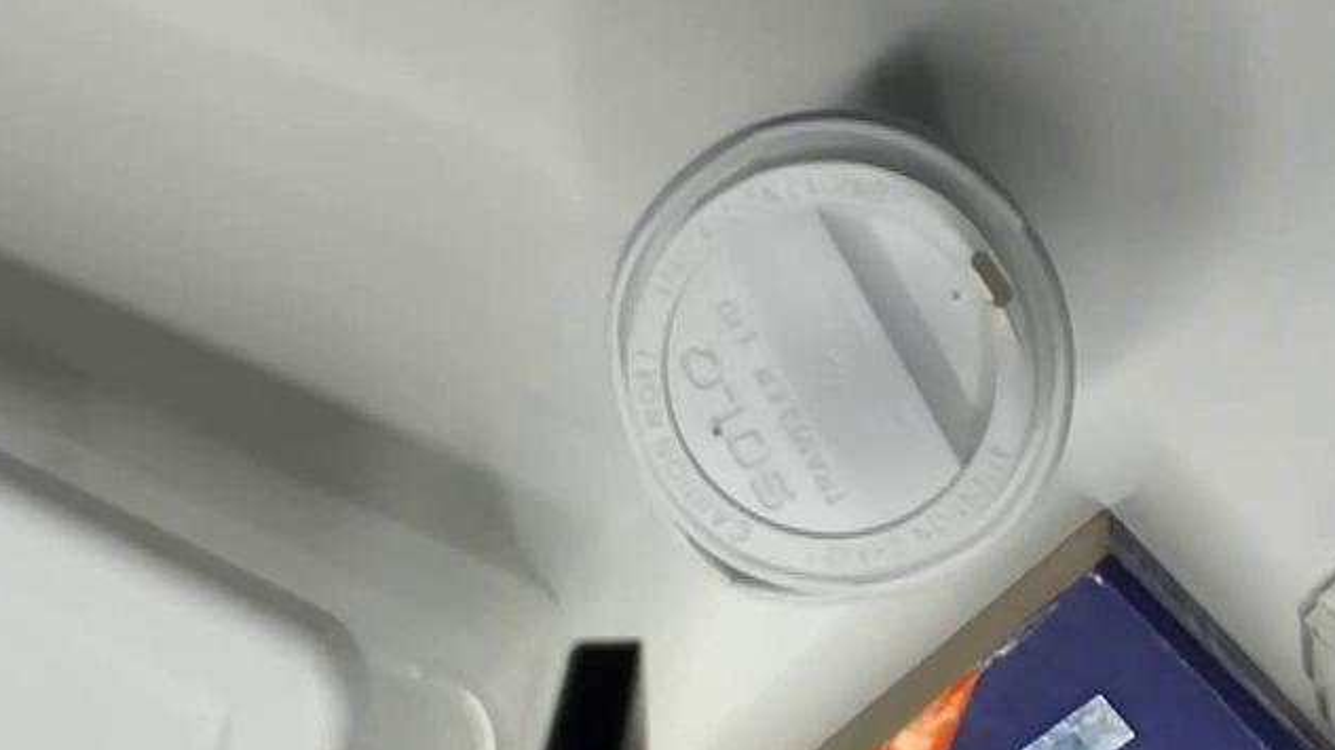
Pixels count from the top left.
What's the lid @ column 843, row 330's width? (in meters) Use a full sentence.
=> The physical width of the lid @ column 843, row 330 comes out to 0.084 meters.
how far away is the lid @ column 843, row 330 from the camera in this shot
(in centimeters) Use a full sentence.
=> From the lens, the lid @ column 843, row 330 is about 27.8 centimeters away.
